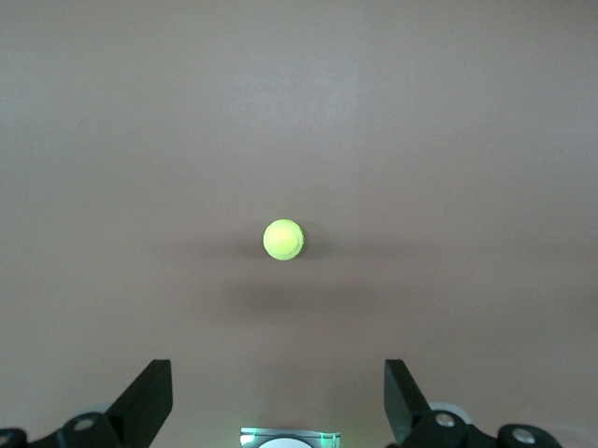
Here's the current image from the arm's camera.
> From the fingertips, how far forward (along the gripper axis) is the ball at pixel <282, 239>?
I'd say 41.1 cm.
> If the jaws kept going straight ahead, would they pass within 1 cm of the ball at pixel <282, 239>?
Nope.
